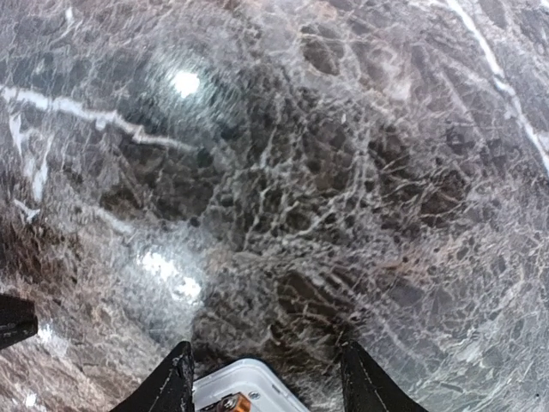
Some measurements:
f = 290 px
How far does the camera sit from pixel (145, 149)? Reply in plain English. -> The estimated depth of pixel (145, 149) from the camera is 92 mm.
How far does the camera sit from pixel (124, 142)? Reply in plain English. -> The estimated depth of pixel (124, 142) from the camera is 92 mm.
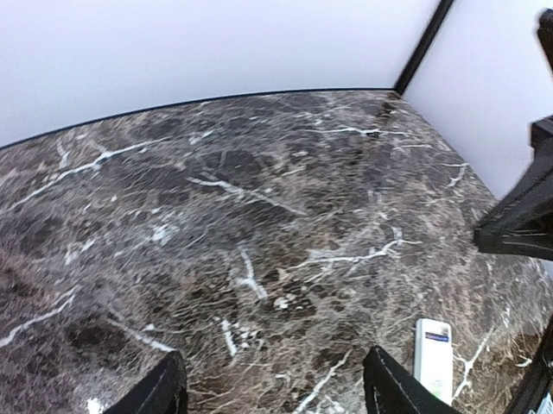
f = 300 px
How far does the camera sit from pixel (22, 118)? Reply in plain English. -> The estimated depth of pixel (22, 118) from the camera is 357 mm.
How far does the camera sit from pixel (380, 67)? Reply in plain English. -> The estimated depth of pixel (380, 67) from the camera is 709 mm.
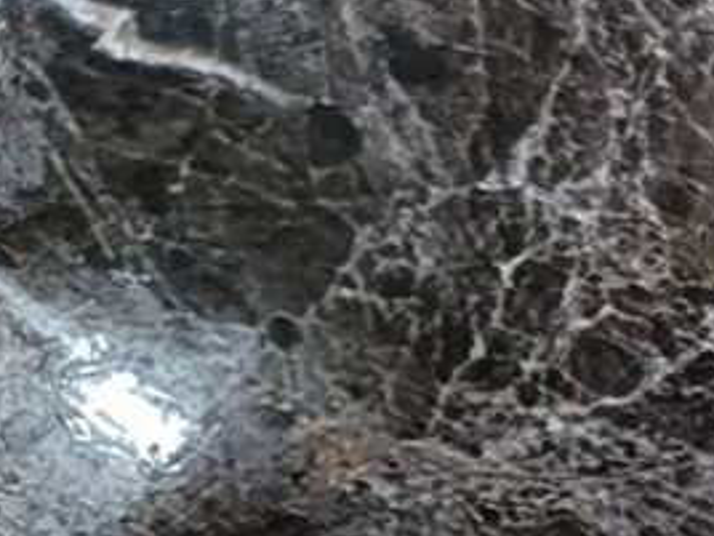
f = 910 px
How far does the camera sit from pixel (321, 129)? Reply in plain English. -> The estimated depth of pixel (321, 129) from the camera is 91 mm.
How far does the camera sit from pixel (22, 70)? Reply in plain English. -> The estimated depth of pixel (22, 70) from the camera is 94 mm.
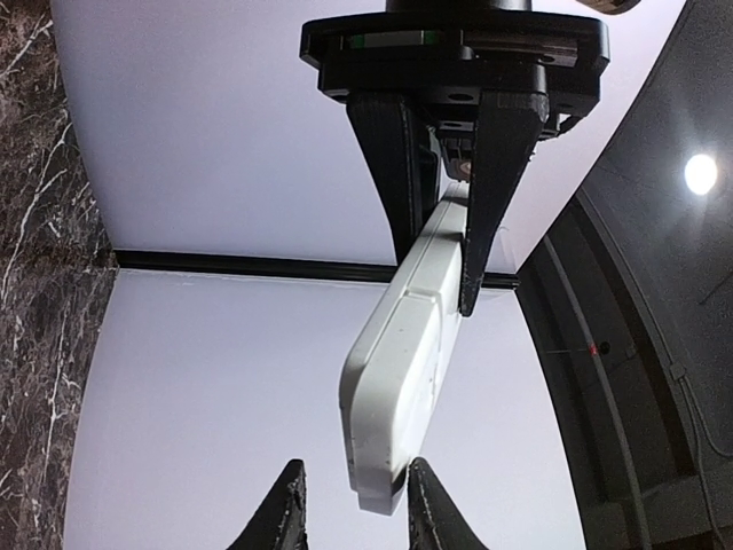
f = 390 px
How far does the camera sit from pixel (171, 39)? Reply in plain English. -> The estimated depth of pixel (171, 39) from the camera is 430 mm.
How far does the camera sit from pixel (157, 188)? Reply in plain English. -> The estimated depth of pixel (157, 188) from the camera is 639 mm.
